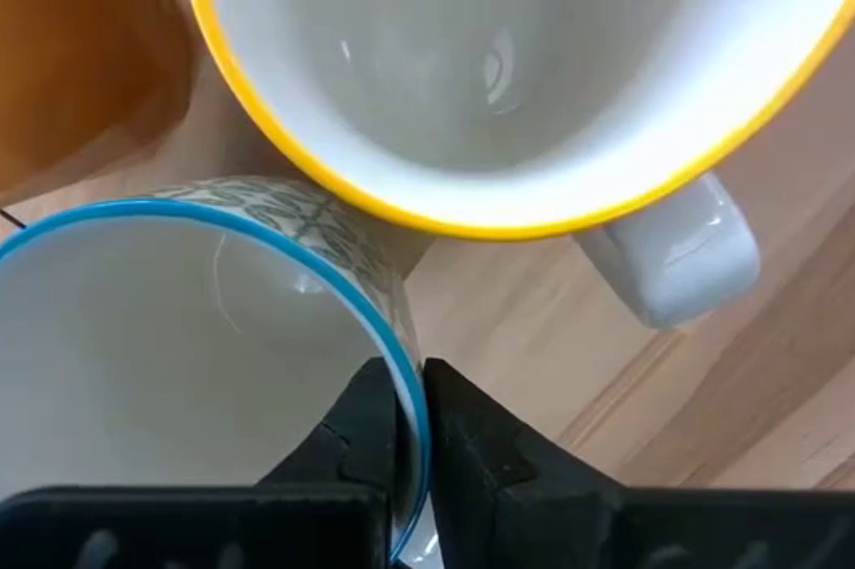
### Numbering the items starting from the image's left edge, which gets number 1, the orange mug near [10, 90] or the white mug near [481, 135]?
The orange mug.

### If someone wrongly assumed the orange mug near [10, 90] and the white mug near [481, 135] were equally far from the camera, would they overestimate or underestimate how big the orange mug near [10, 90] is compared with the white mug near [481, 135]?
Overestimate.

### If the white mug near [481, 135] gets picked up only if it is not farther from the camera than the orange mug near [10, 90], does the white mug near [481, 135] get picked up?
No.

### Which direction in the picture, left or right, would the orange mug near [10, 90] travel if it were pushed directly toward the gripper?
Right.

